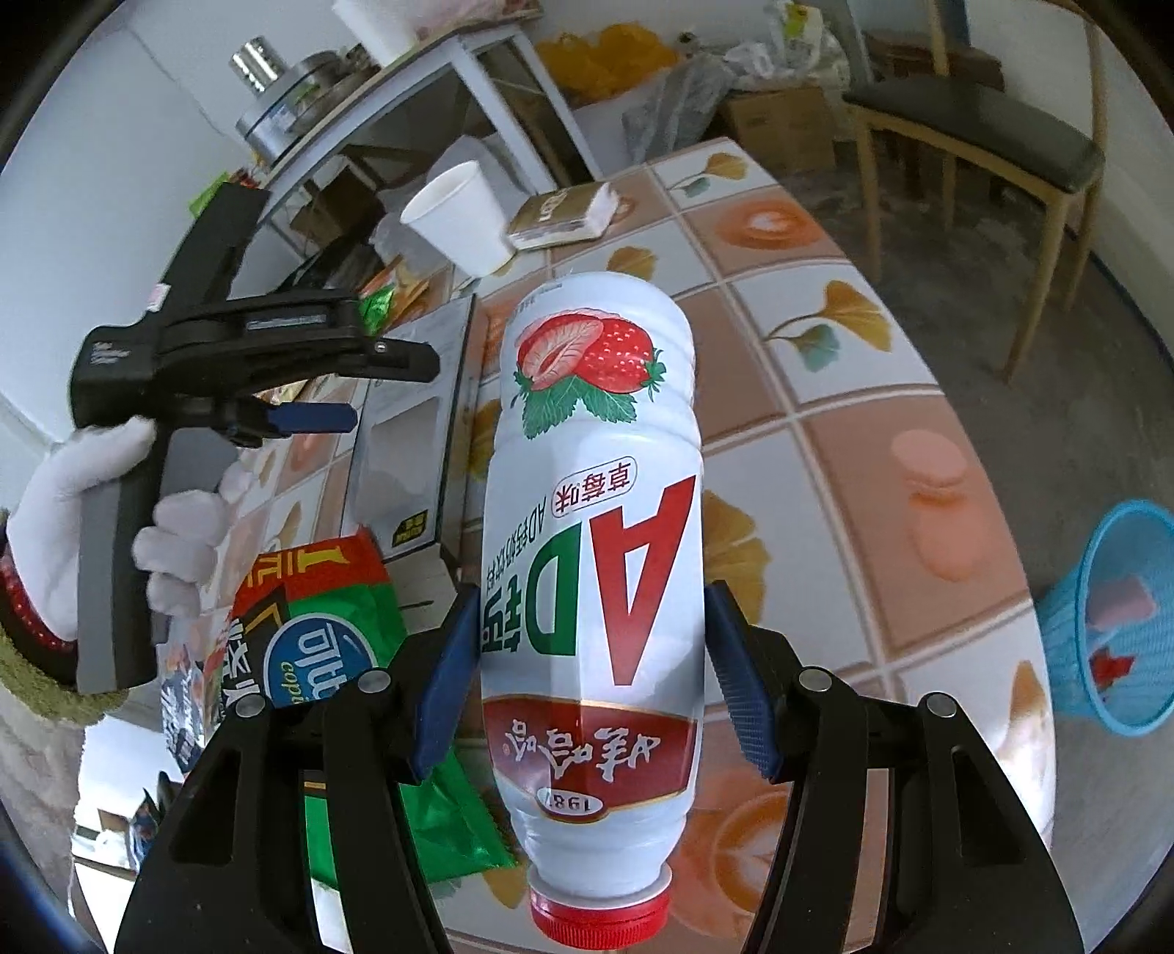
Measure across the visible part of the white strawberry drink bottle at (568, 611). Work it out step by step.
True span ≈ 5.4 cm
Opposite edges: (483, 611), (703, 611)
Span in pixels = 703 - 483 = 220 px
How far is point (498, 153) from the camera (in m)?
1.044
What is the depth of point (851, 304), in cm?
19.4
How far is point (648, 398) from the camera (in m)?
0.114
